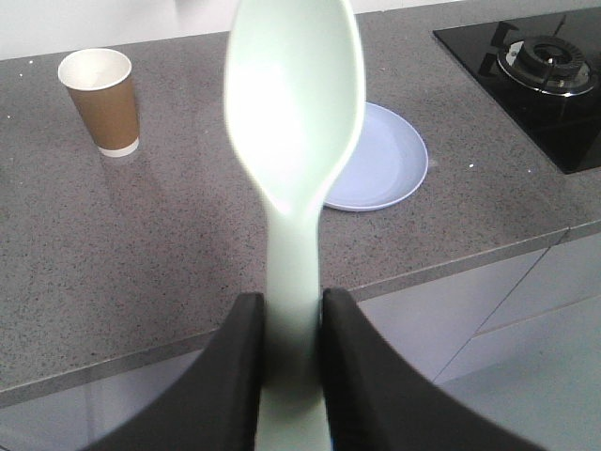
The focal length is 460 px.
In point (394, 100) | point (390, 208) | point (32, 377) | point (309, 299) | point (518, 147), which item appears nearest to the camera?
point (309, 299)

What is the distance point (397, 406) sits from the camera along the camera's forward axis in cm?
7.0

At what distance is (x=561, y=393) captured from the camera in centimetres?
135.2

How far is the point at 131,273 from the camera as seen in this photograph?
55.5cm

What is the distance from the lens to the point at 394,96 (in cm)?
79.5

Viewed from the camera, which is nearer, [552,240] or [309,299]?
[309,299]

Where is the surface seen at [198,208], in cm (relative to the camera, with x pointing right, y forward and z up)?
(-12.3, 62.3, -0.3)

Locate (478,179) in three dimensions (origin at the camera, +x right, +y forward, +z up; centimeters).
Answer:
(27.7, 68.1, 3.9)

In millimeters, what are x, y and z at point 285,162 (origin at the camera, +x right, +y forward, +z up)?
(-1, 138, 13)

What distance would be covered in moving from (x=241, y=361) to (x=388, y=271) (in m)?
0.514

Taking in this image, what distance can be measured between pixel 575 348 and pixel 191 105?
139.1 cm

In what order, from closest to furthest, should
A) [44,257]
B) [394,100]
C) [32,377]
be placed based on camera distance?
[32,377]
[44,257]
[394,100]

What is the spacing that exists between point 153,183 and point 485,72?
61.8cm

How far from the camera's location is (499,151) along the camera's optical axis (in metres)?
0.722

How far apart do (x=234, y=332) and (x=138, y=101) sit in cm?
72.4

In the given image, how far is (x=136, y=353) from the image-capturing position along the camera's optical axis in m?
0.500

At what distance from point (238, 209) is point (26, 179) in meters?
0.292

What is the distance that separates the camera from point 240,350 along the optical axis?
8.6 centimetres

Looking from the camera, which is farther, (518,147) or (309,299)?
(518,147)

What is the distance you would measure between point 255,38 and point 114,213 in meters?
0.521

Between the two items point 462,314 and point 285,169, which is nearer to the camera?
point 285,169

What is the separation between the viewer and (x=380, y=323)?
69.4cm

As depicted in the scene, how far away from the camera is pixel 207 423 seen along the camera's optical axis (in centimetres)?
6.5
